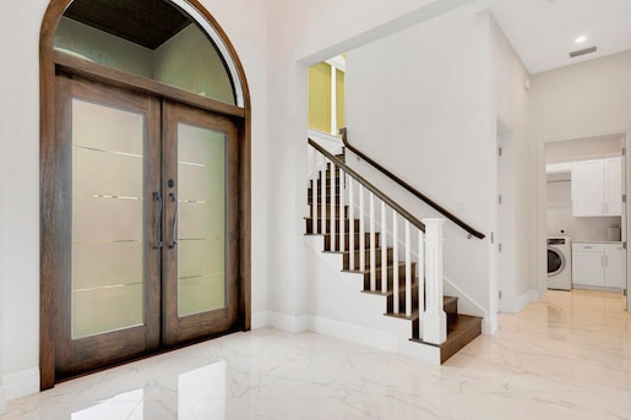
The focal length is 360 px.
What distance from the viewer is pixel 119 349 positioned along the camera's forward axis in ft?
8.60

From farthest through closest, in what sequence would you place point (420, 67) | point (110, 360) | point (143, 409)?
point (420, 67) > point (110, 360) > point (143, 409)

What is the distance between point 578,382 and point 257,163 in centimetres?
308

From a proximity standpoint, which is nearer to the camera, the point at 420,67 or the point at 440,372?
the point at 440,372

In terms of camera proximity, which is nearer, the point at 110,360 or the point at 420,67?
the point at 110,360

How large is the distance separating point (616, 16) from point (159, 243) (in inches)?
207

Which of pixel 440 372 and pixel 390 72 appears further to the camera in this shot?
pixel 390 72

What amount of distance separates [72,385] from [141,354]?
557 mm

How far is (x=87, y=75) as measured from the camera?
249 cm

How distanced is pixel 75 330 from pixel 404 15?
10.7 ft

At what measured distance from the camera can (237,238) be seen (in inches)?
139

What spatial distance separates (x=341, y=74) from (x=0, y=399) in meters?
6.34

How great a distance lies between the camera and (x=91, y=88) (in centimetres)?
255

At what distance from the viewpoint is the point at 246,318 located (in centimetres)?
350

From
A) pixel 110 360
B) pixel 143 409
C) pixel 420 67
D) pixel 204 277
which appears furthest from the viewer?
pixel 420 67

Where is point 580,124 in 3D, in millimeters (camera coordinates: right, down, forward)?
(3567, -1151, 5173)

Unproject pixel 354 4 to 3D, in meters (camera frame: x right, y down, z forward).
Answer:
(0.31, -1.69, 3.09)

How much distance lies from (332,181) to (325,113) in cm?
286

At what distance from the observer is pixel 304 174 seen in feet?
11.9

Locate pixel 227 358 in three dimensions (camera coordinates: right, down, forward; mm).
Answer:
(-701, 1172, 2784)

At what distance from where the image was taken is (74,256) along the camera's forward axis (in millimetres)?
2418

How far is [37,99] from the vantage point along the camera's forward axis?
7.20ft

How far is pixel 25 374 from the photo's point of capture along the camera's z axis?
2.07m
